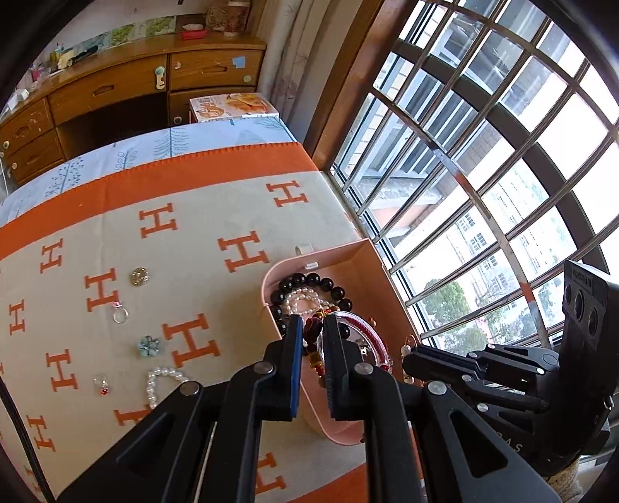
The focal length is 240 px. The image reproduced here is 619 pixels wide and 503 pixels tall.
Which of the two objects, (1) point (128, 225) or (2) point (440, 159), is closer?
(1) point (128, 225)

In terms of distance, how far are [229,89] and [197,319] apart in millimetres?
864

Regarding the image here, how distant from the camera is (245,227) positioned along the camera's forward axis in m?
0.273

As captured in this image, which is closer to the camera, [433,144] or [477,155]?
[477,155]

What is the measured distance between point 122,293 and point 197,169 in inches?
7.77

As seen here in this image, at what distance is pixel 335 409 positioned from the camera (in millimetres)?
66

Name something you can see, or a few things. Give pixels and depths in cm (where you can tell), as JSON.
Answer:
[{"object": "H-patterned blanket", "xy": [186, 216], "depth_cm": 25.6}, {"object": "wooden desk", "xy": [128, 89]}, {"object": "pearl bracelet", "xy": [152, 381]}, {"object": "gold brooch", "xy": [139, 276], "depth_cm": 20.5}, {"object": "small red-stone ring", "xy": [103, 386]}, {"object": "barred window", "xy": [484, 174]}]

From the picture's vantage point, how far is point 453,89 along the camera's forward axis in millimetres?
376

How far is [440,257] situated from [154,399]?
2.160ft

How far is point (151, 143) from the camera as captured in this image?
0.298m

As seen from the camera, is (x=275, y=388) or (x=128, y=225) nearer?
(x=275, y=388)

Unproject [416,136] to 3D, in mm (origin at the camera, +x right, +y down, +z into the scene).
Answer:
(286, -335, 518)

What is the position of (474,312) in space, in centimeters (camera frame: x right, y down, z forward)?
(41.9, 12.4, 48.5)

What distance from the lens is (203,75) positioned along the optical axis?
578 mm

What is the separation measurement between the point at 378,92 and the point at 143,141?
641mm

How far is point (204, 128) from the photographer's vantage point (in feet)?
1.130

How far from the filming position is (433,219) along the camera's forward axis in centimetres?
58.7

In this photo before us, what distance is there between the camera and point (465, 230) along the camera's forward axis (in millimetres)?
477
